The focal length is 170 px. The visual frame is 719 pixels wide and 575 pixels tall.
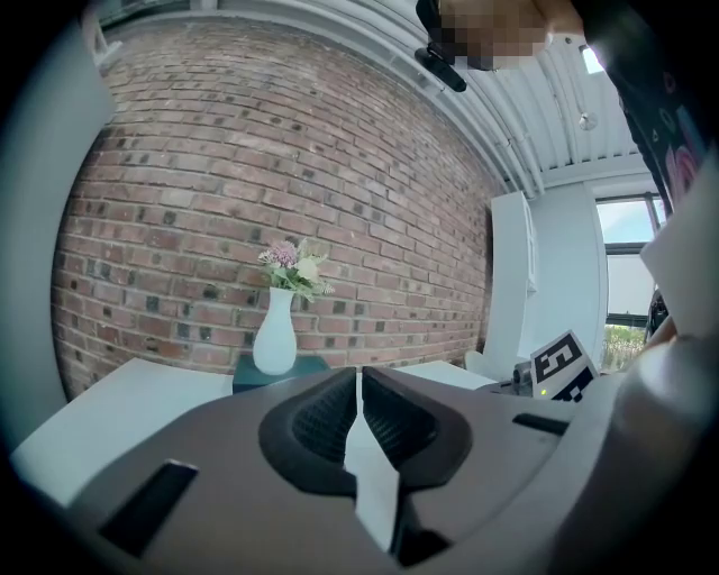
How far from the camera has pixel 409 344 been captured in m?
0.740

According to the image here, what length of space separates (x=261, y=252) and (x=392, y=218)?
0.514m

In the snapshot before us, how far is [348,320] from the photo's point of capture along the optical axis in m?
0.588

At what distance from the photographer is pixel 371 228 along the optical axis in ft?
2.045

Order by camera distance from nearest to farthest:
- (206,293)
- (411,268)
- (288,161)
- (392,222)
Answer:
(206,293)
(288,161)
(392,222)
(411,268)

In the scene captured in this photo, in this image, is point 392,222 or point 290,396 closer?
point 290,396

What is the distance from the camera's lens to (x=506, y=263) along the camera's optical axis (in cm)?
100.2

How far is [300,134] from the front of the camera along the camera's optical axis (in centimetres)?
47.4

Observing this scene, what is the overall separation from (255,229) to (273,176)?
182mm

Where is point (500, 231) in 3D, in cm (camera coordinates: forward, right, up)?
(105.4, 110.3, 41.0)

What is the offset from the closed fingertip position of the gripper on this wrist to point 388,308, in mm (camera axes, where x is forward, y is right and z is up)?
(562, 116, -40)

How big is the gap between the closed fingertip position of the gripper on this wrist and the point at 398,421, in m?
0.048

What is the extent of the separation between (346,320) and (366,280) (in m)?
0.163

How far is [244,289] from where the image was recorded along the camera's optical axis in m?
0.427

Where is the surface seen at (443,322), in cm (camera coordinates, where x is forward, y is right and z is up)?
(86.8, 47.3, -20.9)

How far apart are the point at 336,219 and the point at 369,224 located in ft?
0.430

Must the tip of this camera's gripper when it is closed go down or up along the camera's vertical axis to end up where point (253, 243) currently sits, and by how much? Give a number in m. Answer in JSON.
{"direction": "up", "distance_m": 0.173}

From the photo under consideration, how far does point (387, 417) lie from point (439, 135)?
58.87 inches

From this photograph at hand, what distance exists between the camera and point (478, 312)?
1097mm

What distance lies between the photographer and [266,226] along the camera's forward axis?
45.0 centimetres

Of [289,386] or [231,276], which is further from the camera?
[231,276]

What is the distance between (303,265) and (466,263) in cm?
104.3

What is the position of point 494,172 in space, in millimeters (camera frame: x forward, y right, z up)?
(1458, 1618, 1329)

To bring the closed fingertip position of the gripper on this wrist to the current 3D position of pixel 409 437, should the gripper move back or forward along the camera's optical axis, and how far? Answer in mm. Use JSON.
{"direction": "back", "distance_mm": 52}

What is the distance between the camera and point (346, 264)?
57.9cm

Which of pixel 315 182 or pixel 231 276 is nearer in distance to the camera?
pixel 231 276

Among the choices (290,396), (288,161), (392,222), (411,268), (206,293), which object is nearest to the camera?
(290,396)
